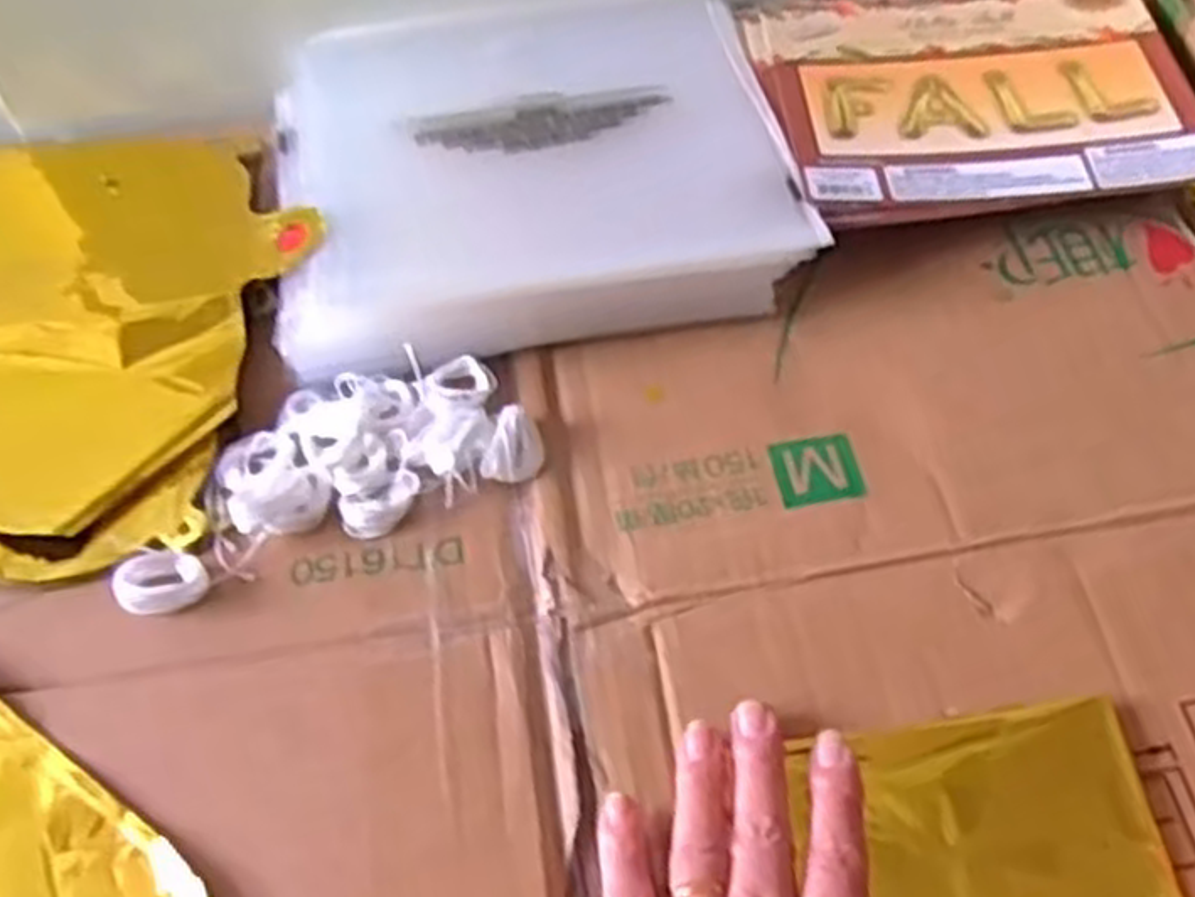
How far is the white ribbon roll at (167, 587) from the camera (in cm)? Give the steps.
Edge pixels: (111, 588), (209, 574)
True size ~ 3.6 cm
Apparent size = sqrt((209 - 111)**2 + (588 - 574)**2) = 99 px
Focal length ~ 1200 px
Distance from the camera = focal length * true size / apparent size = 1200 * 3.6 / 99 = 43.6 cm
